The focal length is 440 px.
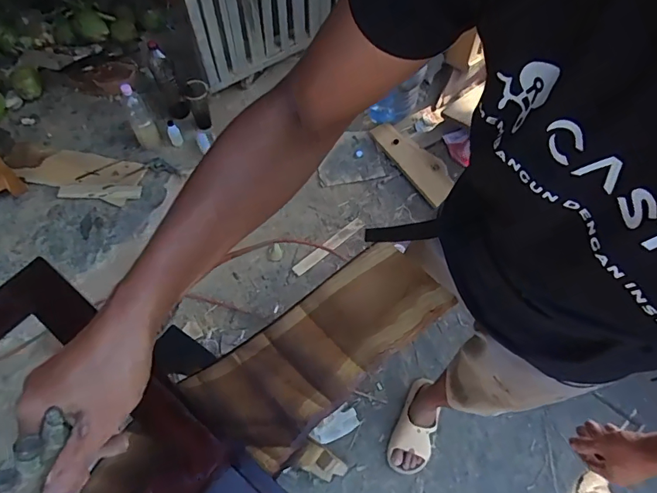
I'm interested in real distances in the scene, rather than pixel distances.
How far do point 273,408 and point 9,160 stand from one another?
1526 mm

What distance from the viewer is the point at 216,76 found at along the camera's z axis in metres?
1.627

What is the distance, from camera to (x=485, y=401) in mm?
821

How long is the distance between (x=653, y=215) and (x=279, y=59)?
1733 millimetres

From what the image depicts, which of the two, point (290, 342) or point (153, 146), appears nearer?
point (290, 342)

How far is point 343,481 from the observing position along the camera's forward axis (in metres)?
1.205

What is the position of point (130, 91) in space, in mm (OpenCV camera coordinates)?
(-637, -501, 1417)

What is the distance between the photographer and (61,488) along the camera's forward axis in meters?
0.299

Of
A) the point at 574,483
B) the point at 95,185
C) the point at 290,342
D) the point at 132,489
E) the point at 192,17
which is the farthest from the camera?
the point at 95,185

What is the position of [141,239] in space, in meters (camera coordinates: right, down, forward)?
(-0.637, -0.023, 1.496)

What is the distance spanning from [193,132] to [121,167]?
307 mm

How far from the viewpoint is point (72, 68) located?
5.760 ft

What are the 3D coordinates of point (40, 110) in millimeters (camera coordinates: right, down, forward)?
(-1126, -530, 1719)

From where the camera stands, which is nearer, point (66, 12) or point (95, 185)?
point (95, 185)

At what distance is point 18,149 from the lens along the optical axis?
1588mm

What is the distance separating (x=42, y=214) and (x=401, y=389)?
4.337 feet

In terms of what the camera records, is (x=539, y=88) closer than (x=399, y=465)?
Yes

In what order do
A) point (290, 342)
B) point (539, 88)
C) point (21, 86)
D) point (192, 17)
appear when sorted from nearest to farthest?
point (539, 88)
point (290, 342)
point (192, 17)
point (21, 86)

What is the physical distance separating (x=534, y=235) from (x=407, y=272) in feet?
1.075

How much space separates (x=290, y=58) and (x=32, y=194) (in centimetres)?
108.9

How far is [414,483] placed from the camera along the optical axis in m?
1.207

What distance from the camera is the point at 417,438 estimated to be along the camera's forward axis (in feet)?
3.976

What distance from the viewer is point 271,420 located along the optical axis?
574 millimetres
